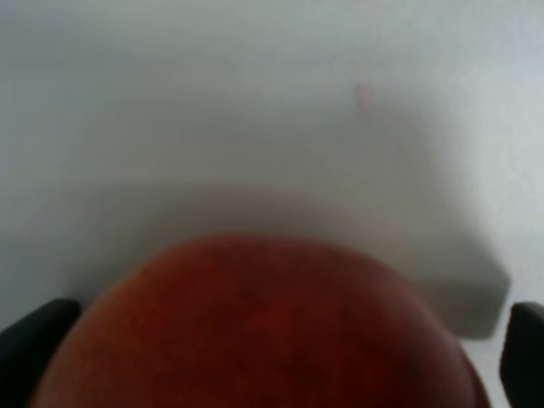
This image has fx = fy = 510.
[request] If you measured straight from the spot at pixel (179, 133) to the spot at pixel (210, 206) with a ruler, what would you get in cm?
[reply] 1.9 cm
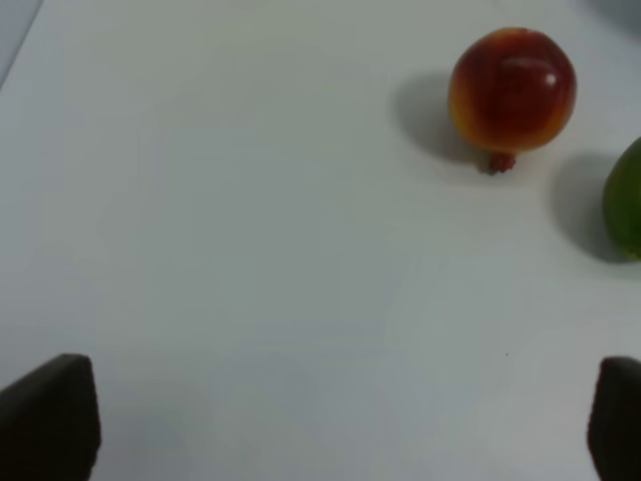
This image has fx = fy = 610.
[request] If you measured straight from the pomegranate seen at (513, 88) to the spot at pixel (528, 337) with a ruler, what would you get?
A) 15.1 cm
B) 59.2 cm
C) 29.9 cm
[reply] A
